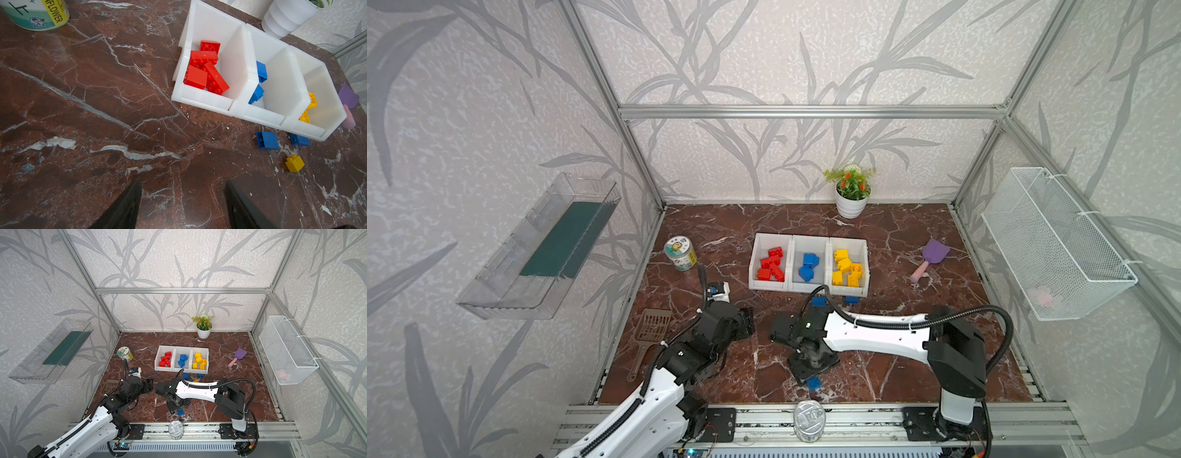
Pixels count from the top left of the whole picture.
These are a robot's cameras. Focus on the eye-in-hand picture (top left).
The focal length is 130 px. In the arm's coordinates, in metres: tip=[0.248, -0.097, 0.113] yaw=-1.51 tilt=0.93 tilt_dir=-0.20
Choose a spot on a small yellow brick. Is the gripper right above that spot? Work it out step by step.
Small yellow brick: at (295, 163)
Where the gripper would land: (157, 182)
Error right in the picture ≈ 0.274 m
Error up in the picture ≈ 0.026 m
Picture right, in the arm's axes = (cos(yaw), sin(yaw)) = (cos(-1.51), sin(-1.51)) = (0.061, -0.998)
Picture up, in the arm's axes = (-sin(yaw), cos(yaw)) = (0.998, 0.061)
Move = error right * picture right + error up * picture up = 0.274 * (0.061, -0.998) + 0.026 * (0.998, 0.061) = (0.043, -0.272) m
Goal = tip + move = (0.248, -0.097) + (0.043, -0.272) = (0.291, -0.369) m
Length of the move = sqrt(0.043^2 + (-0.272)^2) = 0.275 m
Lined up (within 0.02 m)? 0.275 >= 0.02, so no
